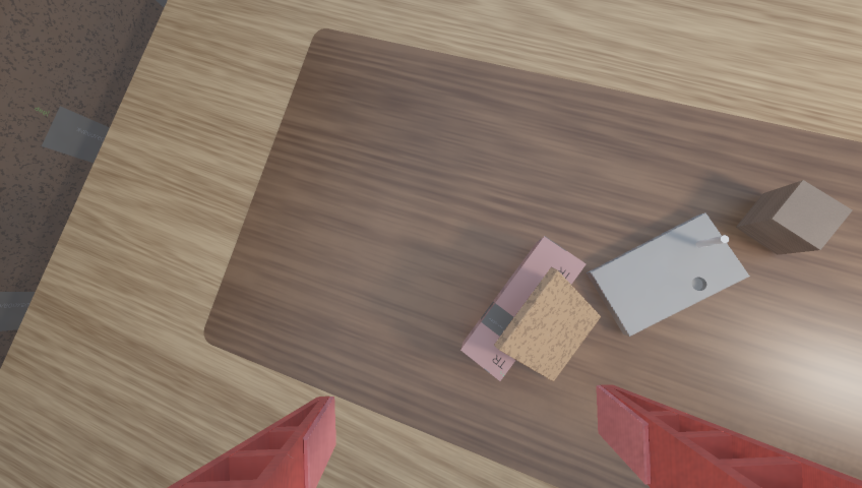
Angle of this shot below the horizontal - 79°
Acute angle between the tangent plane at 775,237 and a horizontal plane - 90°
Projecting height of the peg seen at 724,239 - 2.6 cm
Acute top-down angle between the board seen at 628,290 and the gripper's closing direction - 25°
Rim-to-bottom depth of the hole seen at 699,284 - 0.5 cm
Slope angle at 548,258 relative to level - 0°
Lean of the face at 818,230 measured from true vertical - 90°
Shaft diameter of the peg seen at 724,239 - 0.5 cm
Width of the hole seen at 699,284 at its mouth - 1.0 cm
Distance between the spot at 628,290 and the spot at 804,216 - 11.4 cm
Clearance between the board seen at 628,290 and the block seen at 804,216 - 1.8 cm
